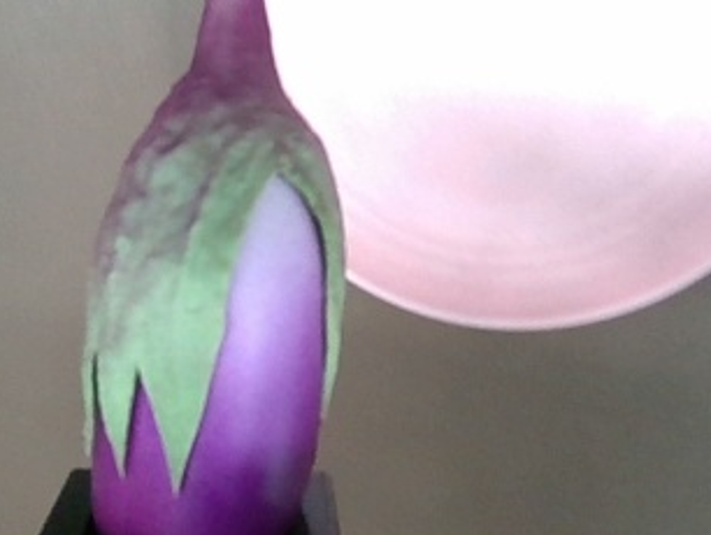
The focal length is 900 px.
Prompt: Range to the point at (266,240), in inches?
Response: 4.7 in.

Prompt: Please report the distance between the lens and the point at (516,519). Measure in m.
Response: 0.356 m.

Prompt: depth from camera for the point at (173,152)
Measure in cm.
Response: 12.0 cm.

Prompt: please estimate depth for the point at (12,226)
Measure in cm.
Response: 32.4 cm.

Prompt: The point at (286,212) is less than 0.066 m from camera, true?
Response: Nope.

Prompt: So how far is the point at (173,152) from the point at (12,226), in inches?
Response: 9.0 in.

